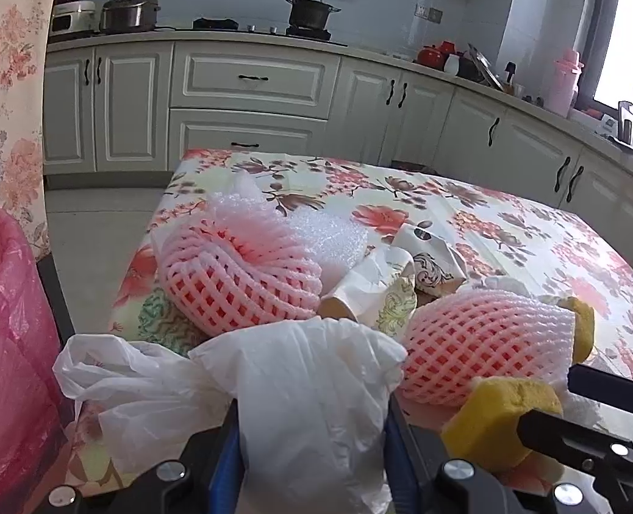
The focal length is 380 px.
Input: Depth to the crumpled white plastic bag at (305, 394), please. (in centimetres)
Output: 10.2 cm
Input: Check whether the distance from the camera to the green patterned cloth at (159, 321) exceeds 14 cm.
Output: yes
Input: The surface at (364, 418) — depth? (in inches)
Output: 3.9 in
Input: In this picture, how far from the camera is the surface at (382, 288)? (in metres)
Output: 0.242 m
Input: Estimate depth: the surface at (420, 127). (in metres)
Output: 1.772 m
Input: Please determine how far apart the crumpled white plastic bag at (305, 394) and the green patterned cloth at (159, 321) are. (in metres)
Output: 0.157 m
